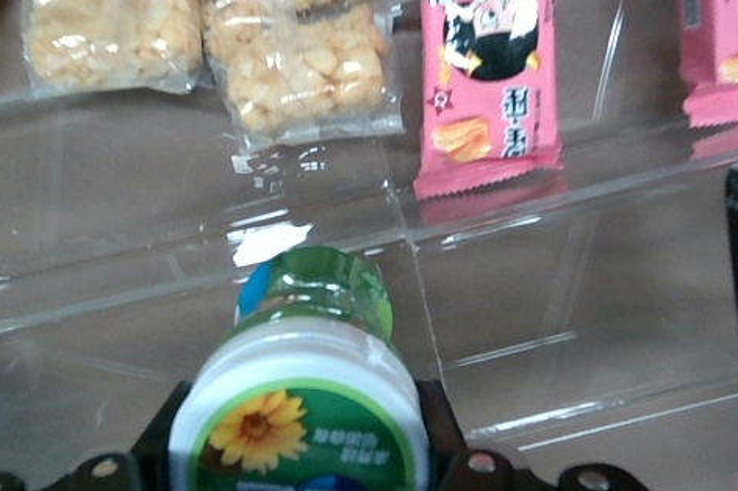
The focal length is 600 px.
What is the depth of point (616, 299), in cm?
29.9
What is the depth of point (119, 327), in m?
0.294
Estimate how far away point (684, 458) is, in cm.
31.6
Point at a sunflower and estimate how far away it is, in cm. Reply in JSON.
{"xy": [260, 430], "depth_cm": 11.7}
